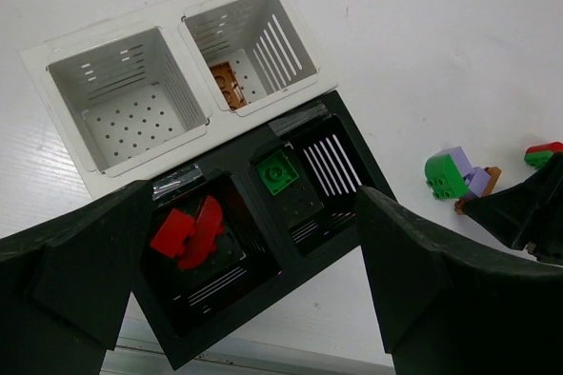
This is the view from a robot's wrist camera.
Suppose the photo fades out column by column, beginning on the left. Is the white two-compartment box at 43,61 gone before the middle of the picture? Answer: yes
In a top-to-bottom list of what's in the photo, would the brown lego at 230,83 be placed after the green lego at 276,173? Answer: no
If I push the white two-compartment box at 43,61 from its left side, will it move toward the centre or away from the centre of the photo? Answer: toward the centre
